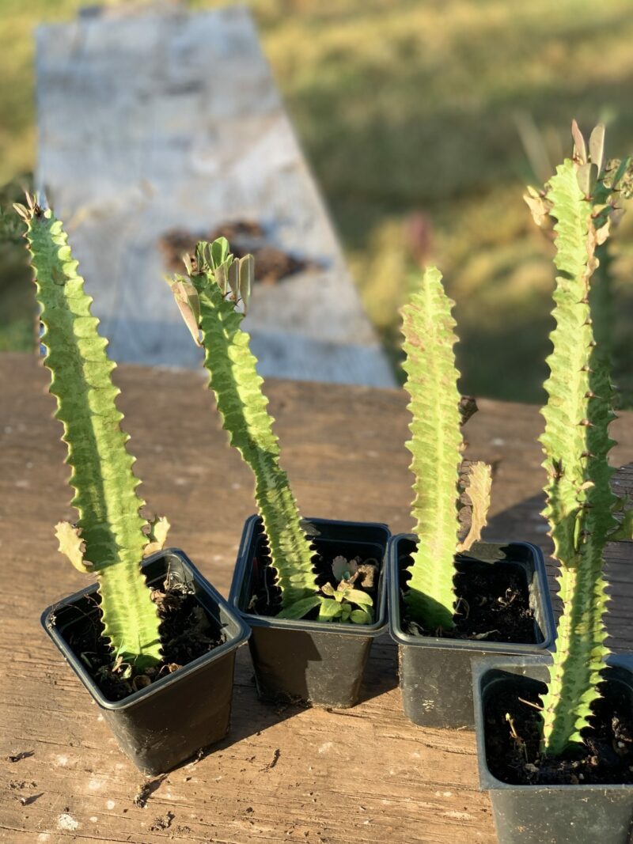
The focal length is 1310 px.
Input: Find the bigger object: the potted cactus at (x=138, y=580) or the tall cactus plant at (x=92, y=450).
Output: the potted cactus
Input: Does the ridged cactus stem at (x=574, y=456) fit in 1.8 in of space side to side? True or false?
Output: true
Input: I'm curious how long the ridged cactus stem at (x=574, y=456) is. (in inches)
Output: 9.1 in
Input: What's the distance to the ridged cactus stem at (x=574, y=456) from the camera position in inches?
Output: 20.2 in
